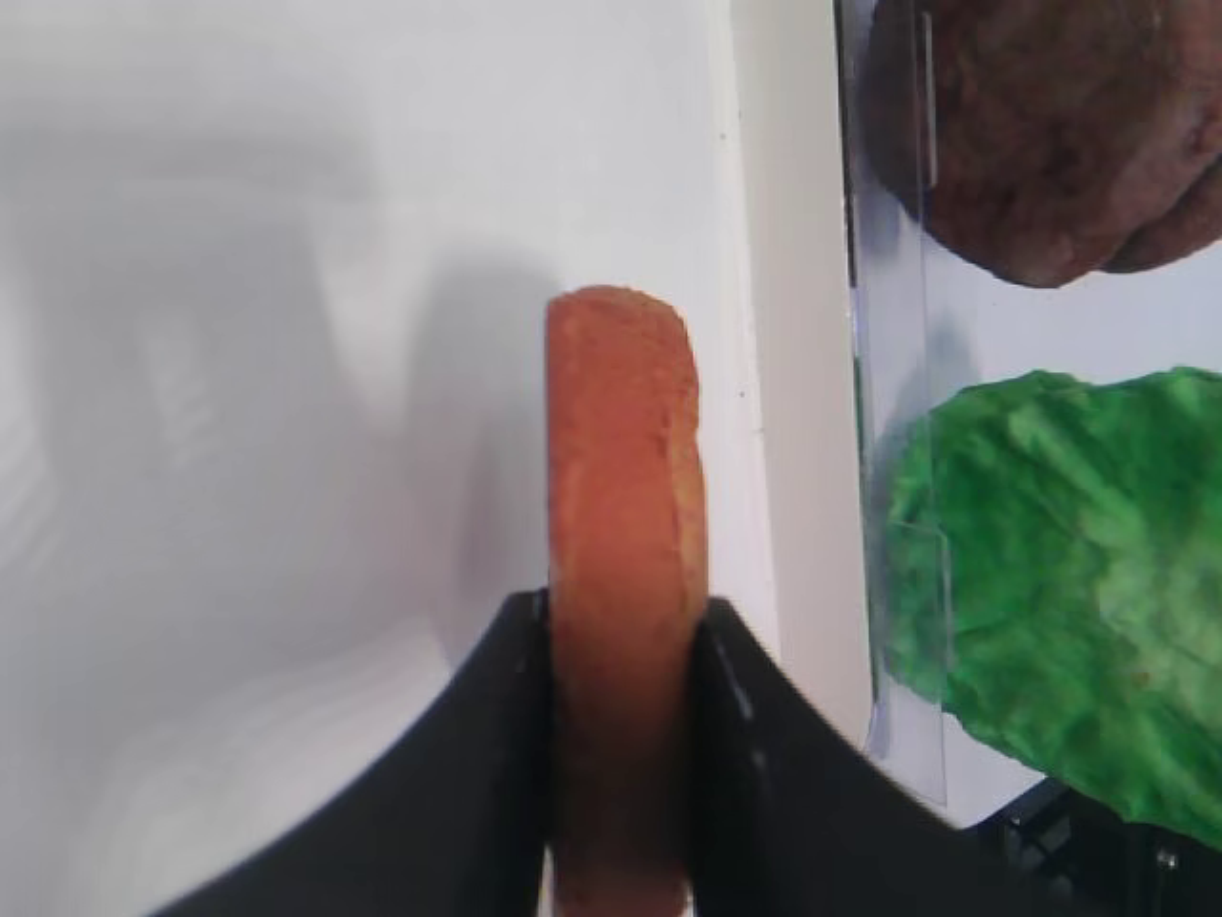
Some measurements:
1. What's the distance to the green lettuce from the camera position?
9.8 inches
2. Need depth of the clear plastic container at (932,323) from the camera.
10.8 inches
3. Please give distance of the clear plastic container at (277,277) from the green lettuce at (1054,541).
8.0 inches
